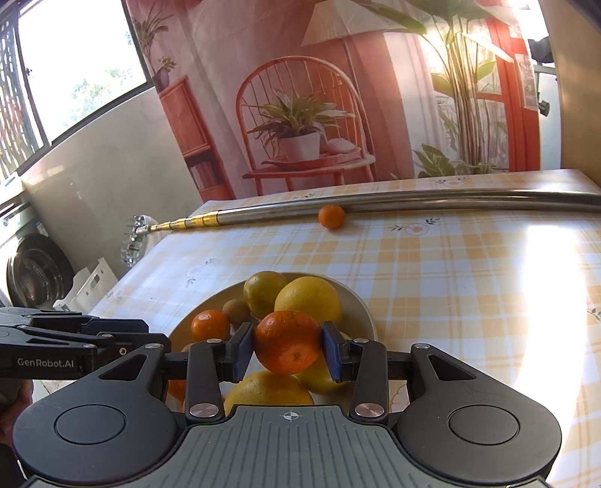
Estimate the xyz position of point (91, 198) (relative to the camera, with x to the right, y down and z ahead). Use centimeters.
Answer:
(-101.0, -33.6, 117.8)

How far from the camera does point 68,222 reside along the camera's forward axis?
1.173m

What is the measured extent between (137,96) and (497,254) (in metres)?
1.480

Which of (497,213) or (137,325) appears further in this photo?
(497,213)

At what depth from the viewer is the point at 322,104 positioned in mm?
704

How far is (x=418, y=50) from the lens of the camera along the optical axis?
49.0 centimetres

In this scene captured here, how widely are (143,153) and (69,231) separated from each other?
597 millimetres

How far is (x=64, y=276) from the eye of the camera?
1.141 metres

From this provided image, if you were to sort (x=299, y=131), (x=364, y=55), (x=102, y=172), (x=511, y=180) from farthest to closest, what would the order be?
(x=102, y=172) > (x=299, y=131) > (x=364, y=55) > (x=511, y=180)

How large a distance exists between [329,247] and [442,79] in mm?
569

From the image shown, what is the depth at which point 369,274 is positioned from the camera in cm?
29.3

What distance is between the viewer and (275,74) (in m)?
0.694

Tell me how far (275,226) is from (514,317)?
363 mm

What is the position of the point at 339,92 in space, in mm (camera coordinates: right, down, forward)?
(142, -468, 661)

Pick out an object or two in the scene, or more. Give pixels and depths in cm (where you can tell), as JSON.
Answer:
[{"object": "washing machine", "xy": [34, 274]}, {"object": "long metal pole", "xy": [451, 199], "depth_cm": 32.8}]

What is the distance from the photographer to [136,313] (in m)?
0.371

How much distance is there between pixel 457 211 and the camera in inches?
13.08
